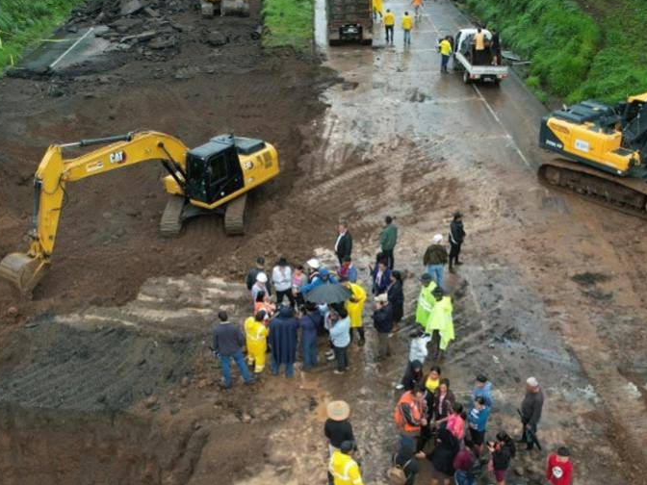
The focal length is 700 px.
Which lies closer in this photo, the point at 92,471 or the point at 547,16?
the point at 92,471

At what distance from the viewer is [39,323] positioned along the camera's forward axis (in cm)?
1380

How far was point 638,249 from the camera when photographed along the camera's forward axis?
1551 centimetres

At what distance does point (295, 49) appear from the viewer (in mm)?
29360

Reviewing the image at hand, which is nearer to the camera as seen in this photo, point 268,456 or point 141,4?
point 268,456

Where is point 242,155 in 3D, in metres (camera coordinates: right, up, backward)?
(-2.04, 2.19, -18.02)

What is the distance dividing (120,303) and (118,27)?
2194cm

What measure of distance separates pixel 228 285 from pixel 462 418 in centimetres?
716

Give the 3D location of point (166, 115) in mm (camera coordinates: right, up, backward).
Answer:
(-5146, 4140, -23613)

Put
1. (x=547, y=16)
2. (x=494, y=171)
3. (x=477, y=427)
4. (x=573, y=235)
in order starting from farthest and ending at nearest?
(x=547, y=16) → (x=494, y=171) → (x=573, y=235) → (x=477, y=427)

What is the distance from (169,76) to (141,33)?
663 cm

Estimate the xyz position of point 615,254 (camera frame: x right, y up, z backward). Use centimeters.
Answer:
(658, -27, -1540)

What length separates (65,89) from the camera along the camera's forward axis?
25743 millimetres

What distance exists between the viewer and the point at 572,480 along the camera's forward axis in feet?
32.1

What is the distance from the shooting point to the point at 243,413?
1147 cm

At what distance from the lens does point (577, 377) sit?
11833mm

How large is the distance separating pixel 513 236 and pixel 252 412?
26.3ft

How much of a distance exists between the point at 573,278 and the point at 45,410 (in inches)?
413

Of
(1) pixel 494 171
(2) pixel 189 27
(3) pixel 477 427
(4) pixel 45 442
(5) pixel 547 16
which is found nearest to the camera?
(3) pixel 477 427

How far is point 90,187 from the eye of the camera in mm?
19934

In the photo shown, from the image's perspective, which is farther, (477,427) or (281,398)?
(281,398)

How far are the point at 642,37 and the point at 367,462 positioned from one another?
20.9 m

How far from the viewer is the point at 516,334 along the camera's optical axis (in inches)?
512
